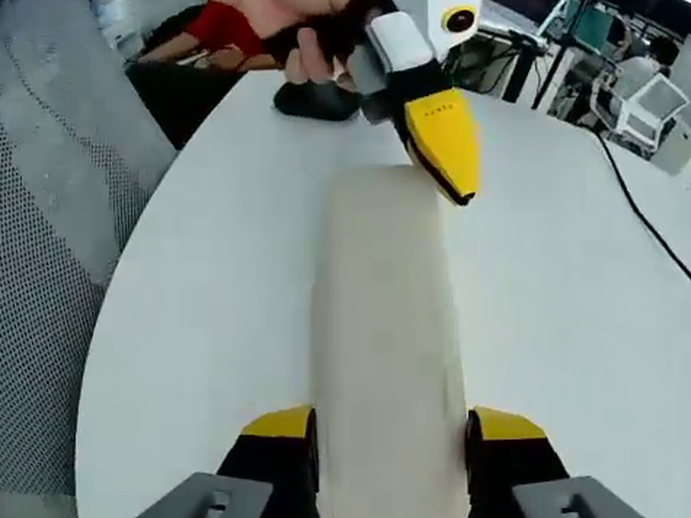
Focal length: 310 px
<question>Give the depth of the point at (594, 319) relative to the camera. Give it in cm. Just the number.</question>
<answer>18.0</answer>
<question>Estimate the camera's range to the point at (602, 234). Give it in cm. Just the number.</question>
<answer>23.7</answer>
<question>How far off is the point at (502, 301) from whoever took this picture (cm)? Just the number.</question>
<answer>18.9</answer>
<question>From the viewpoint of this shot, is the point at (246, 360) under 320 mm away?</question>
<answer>Yes</answer>
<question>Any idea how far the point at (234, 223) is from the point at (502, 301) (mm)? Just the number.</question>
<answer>200</answer>
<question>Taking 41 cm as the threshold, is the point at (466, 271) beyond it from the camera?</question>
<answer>No</answer>
